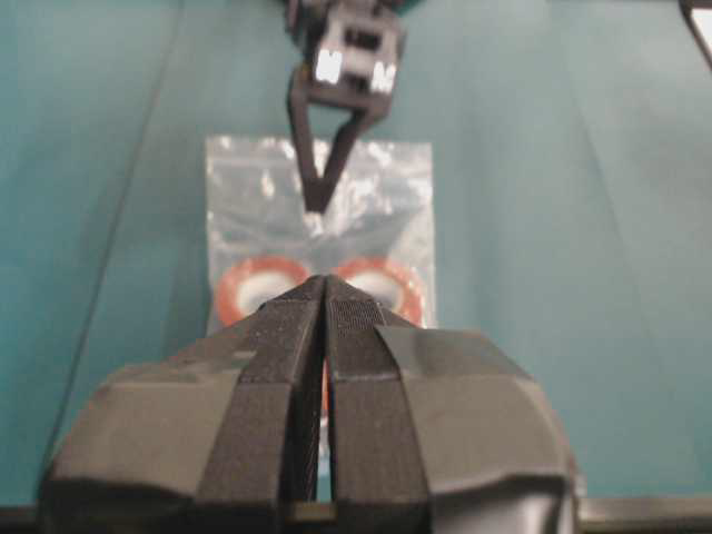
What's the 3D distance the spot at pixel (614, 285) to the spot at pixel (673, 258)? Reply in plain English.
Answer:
The real-world distance between the spot at pixel (614, 285) and the spot at pixel (673, 258) is approximately 4.5 centimetres.
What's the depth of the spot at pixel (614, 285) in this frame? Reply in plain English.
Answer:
The estimated depth of the spot at pixel (614, 285) from the camera is 39.1 centimetres.
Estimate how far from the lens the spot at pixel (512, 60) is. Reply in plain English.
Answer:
The spot at pixel (512, 60) lies at roughly 54.5 centimetres from the camera.
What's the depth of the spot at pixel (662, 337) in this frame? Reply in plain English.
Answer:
The spot at pixel (662, 337) lies at roughly 36.7 centimetres from the camera.
